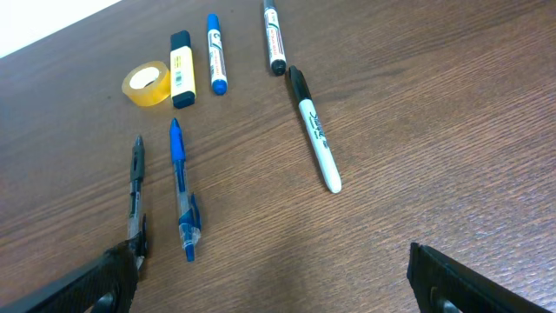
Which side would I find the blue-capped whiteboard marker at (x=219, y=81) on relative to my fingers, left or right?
left
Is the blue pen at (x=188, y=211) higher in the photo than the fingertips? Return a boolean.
true
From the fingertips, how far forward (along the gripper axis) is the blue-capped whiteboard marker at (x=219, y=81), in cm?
approx. 21.8 cm
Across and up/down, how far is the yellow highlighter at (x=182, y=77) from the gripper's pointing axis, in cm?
10.0 cm to the left; 2.2 cm up
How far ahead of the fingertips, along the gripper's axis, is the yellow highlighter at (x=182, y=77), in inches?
approx. 9.2 in
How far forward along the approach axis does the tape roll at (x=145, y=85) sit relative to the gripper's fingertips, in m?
approx. 0.240 m
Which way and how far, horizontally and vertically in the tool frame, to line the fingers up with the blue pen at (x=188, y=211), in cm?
6.8 cm to the left; 5.9 cm down
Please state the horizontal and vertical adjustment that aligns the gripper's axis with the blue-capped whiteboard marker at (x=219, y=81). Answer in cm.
5.8 cm to the left; 2.1 cm up
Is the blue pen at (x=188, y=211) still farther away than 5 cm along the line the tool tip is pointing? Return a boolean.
true
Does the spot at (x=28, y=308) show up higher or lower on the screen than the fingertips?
lower
